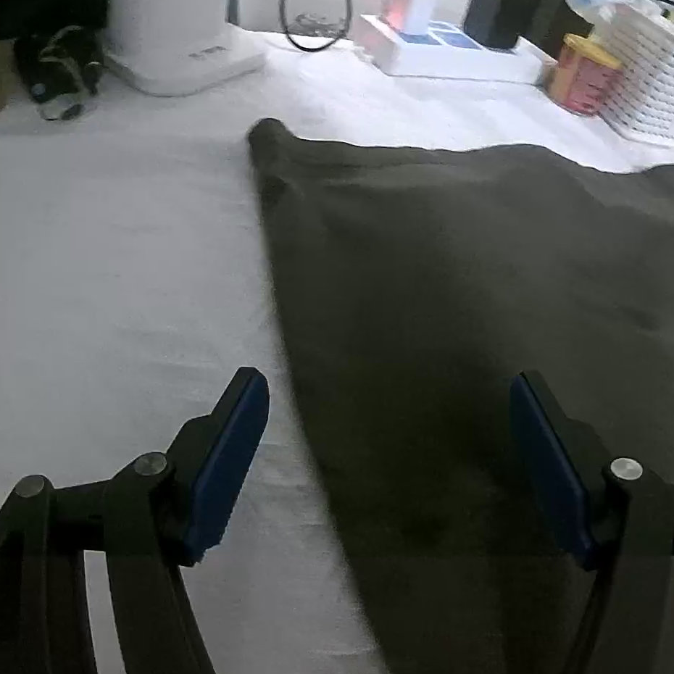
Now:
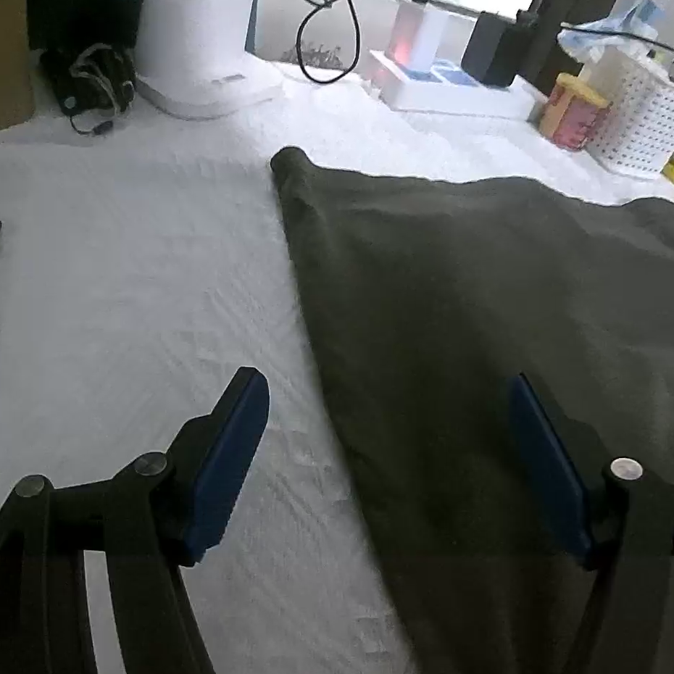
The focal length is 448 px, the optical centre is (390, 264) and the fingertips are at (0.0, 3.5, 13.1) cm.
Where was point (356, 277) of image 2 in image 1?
[337, 262]
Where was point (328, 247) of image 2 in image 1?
[307, 230]
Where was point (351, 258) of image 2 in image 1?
[333, 241]
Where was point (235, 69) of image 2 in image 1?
[215, 41]
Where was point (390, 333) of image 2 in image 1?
[373, 326]
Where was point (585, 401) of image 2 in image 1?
[587, 397]
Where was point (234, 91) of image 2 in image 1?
[213, 64]
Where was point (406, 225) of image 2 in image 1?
[395, 202]
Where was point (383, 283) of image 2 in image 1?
[367, 267]
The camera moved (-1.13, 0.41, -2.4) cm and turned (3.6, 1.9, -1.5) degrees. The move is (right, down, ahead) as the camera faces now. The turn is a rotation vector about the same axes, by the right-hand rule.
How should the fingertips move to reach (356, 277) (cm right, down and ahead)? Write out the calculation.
In image 1: (337, 262)
Lens distortion: small
With the camera's turn undone = (337, 262) rotated by (-3.6, -1.9, 1.5) degrees = (321, 289)
Parallax in x = 321 - 356 = -35 px
Pixels from centre = 321 - 390 = -69 px
Depth = (focal length × move right - pixels from centre × move ahead) / parallax = (448 × (-1.13) - (-69) × (-2.4)) / (-35) = (-506.24 - 165.6) / (-35) = -671.84 / (-35) = 19.2 cm
Right of the camera = (x - centre x) × depth / focal length = (356 - 390) × 19.2 / 448 = -1.5 cm
Down from the camera = (y - centre y) × depth / focal length = (277 - 264) × 19.2 / 448 = 0.6 cm
From the fingertips = (right, down, depth) - fingertips = (-1.5, 0.6, 19.2) - (0.0, 3.5, 13.1) = (-1.5, -2.9, 6.1) cm
Between the fingers? no
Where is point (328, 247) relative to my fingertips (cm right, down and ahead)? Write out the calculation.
In image 1: (307, 230)
Lens distortion: small
With the camera's turn undone = (307, 230) rotated by (-3.6, -1.9, 1.5) degrees = (292, 256)
Parallax in x = 292 - 328 = -36 px
Pixels from centre = 292 - 390 = -98 px
Depth = (focal length × move right - pixels from centre × move ahead) / parallax = (448 × (-1.13) - (-98) × (-2.4)) / (-36) = (-506.24 - 235.2) / (-36) = -741.44 / (-36) = 20.6 cm
Right of the camera = (x - centre x) × depth / focal length = (328 - 390) × 20.6 / 448 = -2.9 cm
Down from the camera = (y - centre y) × depth / focal length = (247 - 264) × 20.6 / 448 = -0.8 cm
From the fingertips = (right, down, depth) - fingertips = (-2.9, -0.8, 20.6) - (0.0, 3.5, 13.1) = (-2.9, -4.3, 7.5) cm
Between the fingers? no
